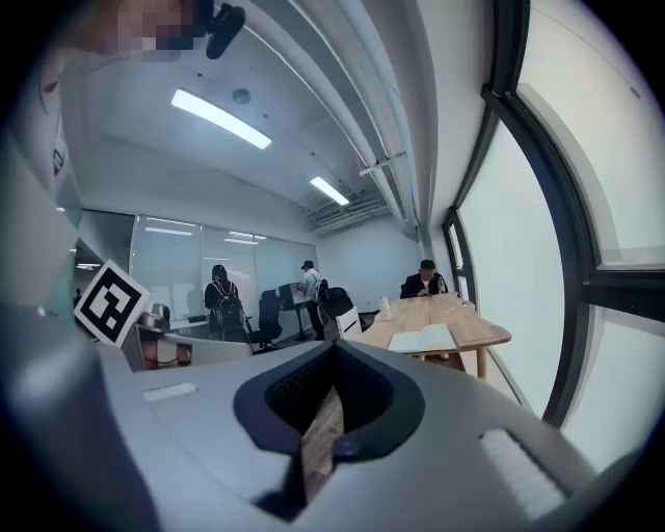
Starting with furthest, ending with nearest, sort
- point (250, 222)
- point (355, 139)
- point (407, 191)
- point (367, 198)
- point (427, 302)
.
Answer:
point (367, 198), point (250, 222), point (407, 191), point (427, 302), point (355, 139)

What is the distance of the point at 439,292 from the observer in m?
1.59

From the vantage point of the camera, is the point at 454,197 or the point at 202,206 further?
the point at 202,206

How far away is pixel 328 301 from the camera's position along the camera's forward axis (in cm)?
170.2

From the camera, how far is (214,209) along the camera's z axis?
237.6 cm

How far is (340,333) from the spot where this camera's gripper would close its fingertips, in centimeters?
98.7

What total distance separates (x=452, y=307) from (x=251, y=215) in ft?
11.94

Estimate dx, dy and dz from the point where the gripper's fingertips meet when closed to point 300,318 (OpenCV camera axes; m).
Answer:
(-0.786, 1.257, 3.347)

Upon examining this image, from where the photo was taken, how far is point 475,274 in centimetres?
151.6

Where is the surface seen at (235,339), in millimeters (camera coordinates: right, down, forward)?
(-1152, 895, 1521)

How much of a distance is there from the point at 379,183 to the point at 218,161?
9.087 ft

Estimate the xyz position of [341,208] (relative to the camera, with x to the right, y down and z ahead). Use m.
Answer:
(0.163, -1.405, 3.970)

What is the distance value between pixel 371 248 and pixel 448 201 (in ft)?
9.04

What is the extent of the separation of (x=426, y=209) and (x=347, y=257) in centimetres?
266.1

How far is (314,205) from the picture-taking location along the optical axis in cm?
419.3

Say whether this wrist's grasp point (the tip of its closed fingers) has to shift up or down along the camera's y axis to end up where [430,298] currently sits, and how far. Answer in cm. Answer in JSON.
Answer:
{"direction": "down", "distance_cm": 33.9}

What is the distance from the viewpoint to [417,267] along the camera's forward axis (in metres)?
3.60

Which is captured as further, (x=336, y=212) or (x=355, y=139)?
(x=336, y=212)

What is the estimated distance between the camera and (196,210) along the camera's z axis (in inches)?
82.46

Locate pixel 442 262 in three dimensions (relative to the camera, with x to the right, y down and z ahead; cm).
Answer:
(188.7, 0.9, 244.9)

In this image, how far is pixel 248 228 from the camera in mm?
2982

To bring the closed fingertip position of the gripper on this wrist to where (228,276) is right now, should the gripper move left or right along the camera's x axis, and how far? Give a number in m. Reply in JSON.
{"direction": "left", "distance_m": 1.909}

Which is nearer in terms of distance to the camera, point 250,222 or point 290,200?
point 250,222

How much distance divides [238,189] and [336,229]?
9.441ft

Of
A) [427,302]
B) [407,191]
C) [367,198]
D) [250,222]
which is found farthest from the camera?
[367,198]

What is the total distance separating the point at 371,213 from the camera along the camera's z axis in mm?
3874

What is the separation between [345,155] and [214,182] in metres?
2.52
